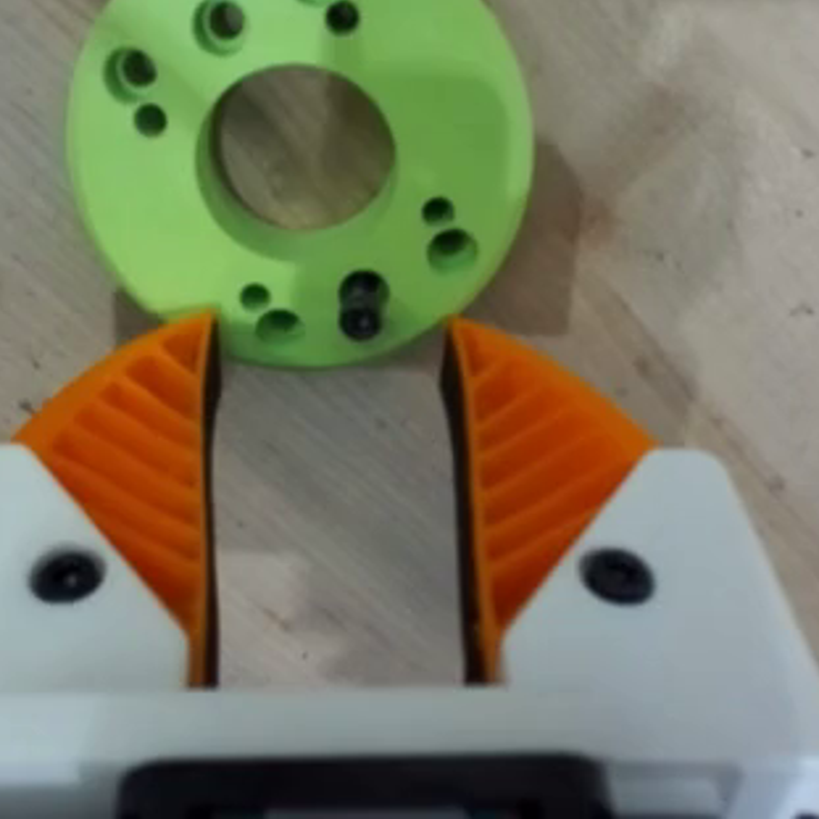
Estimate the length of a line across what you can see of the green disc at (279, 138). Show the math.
Real size ≈ 9.1 cm
Edge pixels: (69, 138), (530, 138)
Size in pixels = 530 − 69 = 461 px
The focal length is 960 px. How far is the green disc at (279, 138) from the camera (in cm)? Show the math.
Distance = focal length × real size / size in pixels = 960 × 9.1 / 461 = 19.0 cm
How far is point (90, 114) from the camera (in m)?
0.188
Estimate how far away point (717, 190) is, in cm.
19.9
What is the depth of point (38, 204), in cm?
20.8
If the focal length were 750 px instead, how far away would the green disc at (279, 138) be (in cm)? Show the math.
Distance = focal length × real size / size in pixels = 750 × 9.1 / 461 = 14.8 cm
